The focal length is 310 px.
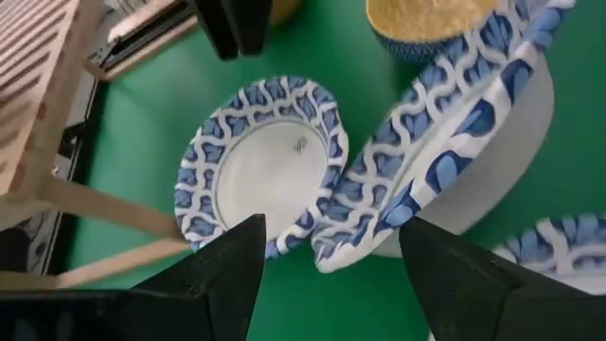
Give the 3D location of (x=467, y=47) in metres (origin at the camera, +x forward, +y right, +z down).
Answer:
(0.206, 0.109, -0.085)

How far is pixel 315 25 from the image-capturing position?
36.9 centimetres

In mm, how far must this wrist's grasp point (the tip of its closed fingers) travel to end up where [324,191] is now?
107

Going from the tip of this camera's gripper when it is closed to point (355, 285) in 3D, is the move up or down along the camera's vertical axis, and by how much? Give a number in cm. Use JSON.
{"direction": "down", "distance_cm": 6.6}

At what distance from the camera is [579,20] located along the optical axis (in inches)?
9.22

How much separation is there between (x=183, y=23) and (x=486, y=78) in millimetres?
489

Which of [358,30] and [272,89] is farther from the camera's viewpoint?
[358,30]

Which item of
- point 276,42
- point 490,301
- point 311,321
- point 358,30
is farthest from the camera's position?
point 276,42

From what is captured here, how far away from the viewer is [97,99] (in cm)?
54.3

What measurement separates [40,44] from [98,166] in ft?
0.78

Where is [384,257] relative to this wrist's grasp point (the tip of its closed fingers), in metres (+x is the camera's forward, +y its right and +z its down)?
(0.120, 0.049, 0.044)

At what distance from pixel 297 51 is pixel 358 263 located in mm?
255

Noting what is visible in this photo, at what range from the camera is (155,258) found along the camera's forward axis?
1.068 ft

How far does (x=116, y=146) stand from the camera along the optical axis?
0.47 metres

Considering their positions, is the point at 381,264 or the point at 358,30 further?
the point at 358,30

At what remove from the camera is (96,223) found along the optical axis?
0.41 m

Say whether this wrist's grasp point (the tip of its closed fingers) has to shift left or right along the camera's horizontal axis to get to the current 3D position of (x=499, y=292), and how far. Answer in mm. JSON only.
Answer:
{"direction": "right", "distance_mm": 28}

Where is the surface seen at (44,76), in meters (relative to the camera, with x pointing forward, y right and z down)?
(0.229, -0.197, -0.073)

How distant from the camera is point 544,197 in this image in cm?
19.9

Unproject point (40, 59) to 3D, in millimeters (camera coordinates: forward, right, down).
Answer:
(253, -221, -95)

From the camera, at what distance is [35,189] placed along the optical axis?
19.0 centimetres

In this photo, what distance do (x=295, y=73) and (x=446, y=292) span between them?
1.025 ft

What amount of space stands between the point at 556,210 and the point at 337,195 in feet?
0.46

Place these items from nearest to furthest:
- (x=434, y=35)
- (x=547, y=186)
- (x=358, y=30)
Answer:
1. (x=547, y=186)
2. (x=434, y=35)
3. (x=358, y=30)

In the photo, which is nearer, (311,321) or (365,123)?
(311,321)

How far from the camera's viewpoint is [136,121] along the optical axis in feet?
1.54

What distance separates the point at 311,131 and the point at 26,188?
0.685ft
